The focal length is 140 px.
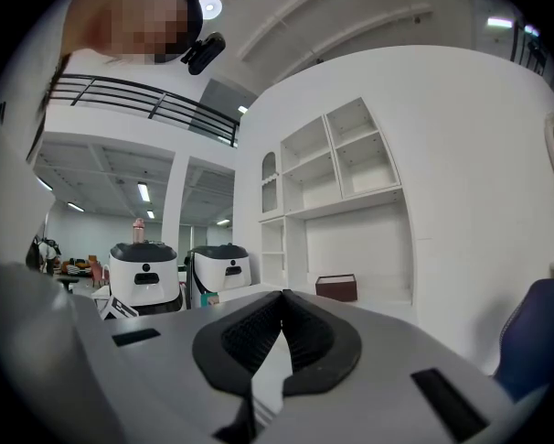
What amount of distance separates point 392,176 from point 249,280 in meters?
1.422

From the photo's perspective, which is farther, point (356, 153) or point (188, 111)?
point (188, 111)

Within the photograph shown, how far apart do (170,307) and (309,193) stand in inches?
53.14

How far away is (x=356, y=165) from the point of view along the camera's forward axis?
0.811 m

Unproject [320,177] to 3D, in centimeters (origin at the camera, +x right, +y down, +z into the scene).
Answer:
(33.3, -34.6, 100.9)

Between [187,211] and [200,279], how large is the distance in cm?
441.1

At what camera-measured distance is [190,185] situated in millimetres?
2665

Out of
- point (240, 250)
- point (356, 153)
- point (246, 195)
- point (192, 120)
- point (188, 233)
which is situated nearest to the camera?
point (356, 153)

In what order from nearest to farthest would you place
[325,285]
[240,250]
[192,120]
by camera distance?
[325,285] < [240,250] < [192,120]

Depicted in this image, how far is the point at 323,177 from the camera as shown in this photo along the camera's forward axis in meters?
0.995

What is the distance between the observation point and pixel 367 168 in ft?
2.512

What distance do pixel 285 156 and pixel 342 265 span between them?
3.004ft

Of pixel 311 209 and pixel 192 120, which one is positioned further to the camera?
pixel 192 120

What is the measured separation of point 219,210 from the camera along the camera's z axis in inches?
186.92

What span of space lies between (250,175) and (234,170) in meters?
0.598

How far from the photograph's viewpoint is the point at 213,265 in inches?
42.18

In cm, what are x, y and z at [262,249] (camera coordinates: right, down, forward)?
(-11.2, 21.6, 107.3)

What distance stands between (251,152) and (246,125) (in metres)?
0.775

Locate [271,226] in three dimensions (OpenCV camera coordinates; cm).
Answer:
(-4.3, 3.9, 117.6)

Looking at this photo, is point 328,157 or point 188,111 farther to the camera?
point 188,111

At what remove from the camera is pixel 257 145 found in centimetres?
173.2

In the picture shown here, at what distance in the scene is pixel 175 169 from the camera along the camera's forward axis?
155.9 cm

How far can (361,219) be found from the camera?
0.780 meters
